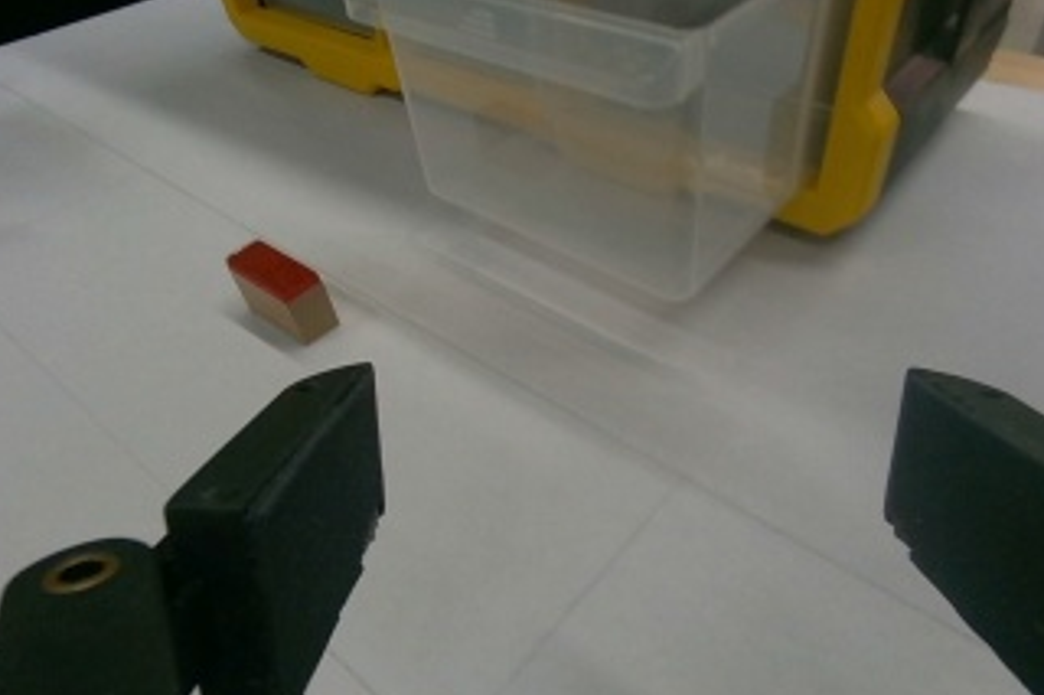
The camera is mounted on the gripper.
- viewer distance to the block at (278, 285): 23 cm.
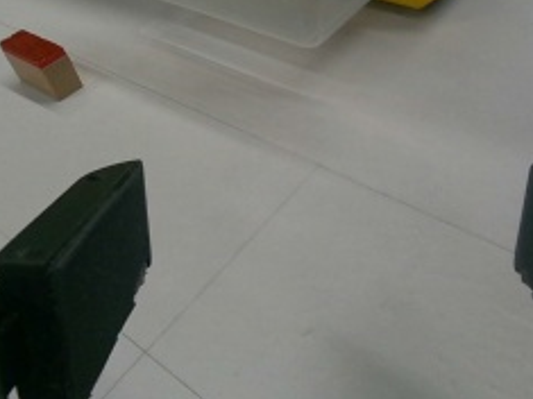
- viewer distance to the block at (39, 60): 23 cm.
